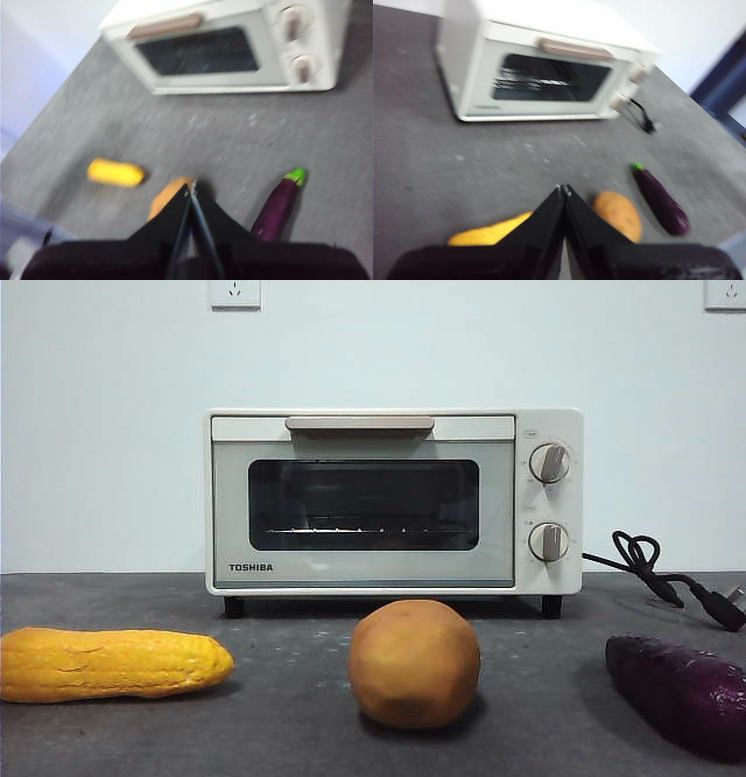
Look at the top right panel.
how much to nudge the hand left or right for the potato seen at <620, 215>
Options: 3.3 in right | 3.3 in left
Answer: 3.3 in right
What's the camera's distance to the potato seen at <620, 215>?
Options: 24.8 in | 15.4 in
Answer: 15.4 in
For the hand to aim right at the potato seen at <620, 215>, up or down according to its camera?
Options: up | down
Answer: down
